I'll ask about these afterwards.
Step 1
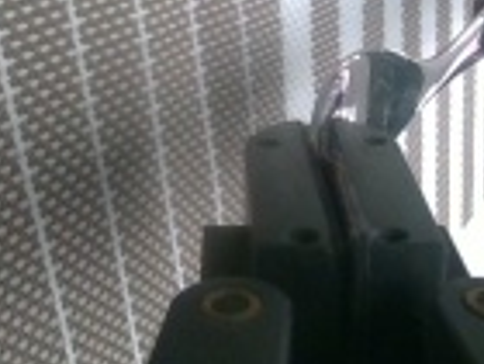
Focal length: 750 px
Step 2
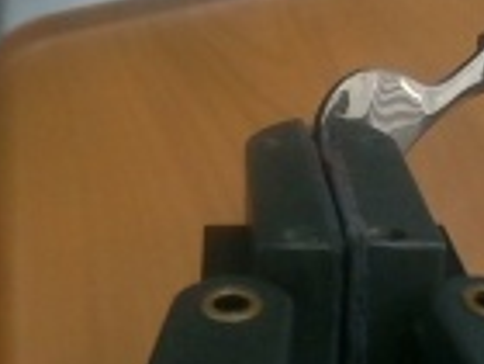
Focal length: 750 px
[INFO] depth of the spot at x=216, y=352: 2.6 inches
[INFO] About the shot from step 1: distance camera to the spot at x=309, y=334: 3.2 inches
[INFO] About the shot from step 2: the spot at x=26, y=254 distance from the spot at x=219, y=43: 5.6 inches
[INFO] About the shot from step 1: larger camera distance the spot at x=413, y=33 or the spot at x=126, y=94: The spot at x=413, y=33
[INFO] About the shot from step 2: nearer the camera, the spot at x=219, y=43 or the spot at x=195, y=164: The spot at x=195, y=164
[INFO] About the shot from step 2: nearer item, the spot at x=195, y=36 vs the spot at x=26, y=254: The spot at x=26, y=254
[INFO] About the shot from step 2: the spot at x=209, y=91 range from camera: 13.3 inches
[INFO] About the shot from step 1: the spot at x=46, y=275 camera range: 4.0 inches
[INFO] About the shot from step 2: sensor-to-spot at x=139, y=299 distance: 10.5 inches
